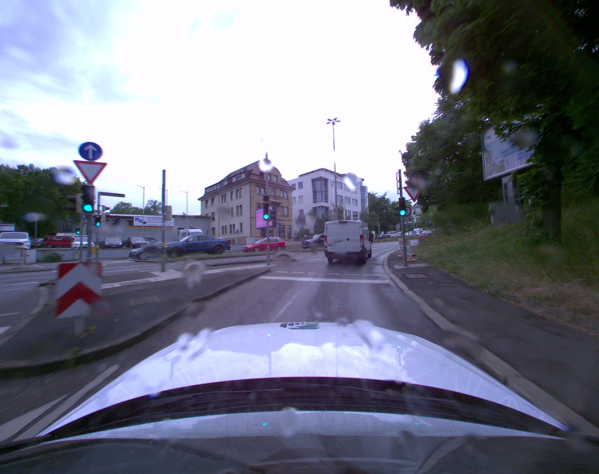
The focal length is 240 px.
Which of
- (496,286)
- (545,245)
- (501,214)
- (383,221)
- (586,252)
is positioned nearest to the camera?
(586,252)

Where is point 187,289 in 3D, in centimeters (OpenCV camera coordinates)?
(-293, 133, 617)

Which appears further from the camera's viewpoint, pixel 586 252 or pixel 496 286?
pixel 496 286

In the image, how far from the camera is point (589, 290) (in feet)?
13.0

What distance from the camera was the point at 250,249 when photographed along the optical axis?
2232 centimetres

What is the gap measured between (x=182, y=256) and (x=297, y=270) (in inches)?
452

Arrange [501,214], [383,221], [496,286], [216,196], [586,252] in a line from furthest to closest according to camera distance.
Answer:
1. [383,221]
2. [216,196]
3. [501,214]
4. [496,286]
5. [586,252]

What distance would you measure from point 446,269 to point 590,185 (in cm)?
577

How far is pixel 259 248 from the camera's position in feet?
71.0

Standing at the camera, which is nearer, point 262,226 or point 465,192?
point 465,192

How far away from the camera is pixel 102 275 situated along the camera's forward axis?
355cm

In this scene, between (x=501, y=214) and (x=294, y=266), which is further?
(x=501, y=214)

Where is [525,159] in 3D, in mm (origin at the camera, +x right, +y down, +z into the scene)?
(5969, -2030, 6387)

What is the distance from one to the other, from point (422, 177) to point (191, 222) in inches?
1719

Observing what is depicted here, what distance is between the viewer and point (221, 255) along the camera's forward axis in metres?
17.3

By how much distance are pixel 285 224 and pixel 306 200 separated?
44.0 feet

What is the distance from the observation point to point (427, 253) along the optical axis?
420 inches

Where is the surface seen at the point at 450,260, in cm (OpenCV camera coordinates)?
(517, 78, 834)

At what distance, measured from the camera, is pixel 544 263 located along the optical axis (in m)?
5.36

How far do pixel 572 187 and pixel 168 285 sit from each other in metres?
13.2

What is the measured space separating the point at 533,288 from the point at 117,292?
7.31m

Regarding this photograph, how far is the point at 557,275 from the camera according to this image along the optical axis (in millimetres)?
4814

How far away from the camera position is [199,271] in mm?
9671
